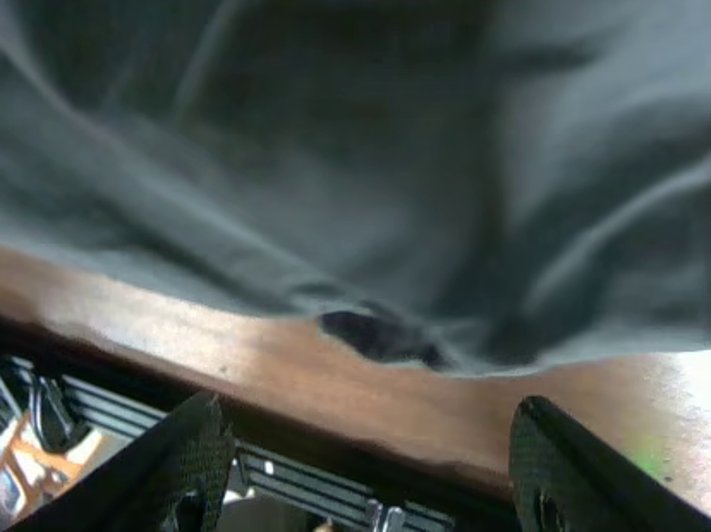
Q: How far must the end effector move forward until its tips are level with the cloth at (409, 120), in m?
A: The cloth at (409, 120): 0.089 m.
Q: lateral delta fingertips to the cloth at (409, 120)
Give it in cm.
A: Should be 1.2 cm to the right.
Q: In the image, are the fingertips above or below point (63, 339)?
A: In the image, the fingertips are below point (63, 339).
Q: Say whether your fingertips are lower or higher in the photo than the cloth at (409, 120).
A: The fingertips are lower in the photo.
